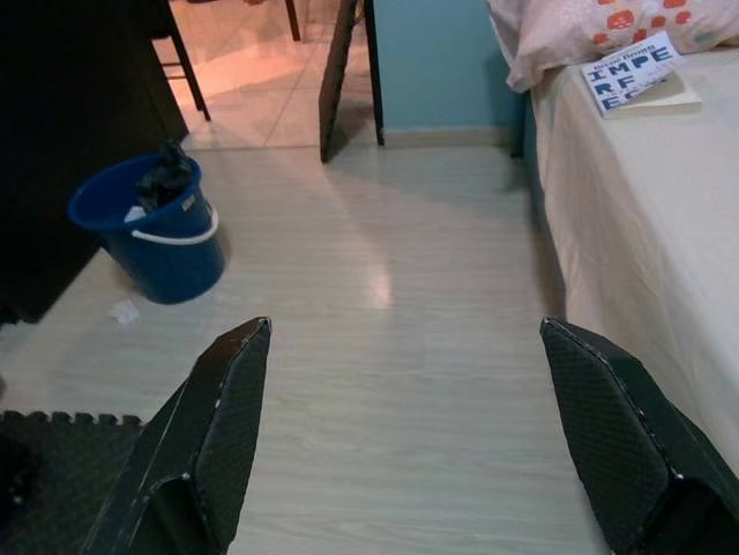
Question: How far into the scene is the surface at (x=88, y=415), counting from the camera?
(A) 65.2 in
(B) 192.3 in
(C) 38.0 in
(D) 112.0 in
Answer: C

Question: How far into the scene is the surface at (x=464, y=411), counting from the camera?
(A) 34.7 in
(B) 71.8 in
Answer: A

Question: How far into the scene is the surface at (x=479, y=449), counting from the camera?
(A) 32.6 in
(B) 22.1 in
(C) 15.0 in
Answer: A

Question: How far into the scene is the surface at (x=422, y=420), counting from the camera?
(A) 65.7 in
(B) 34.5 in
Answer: B

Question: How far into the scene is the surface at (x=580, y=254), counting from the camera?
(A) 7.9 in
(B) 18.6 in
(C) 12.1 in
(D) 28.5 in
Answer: D

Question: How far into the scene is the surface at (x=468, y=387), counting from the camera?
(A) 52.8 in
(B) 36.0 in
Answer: B

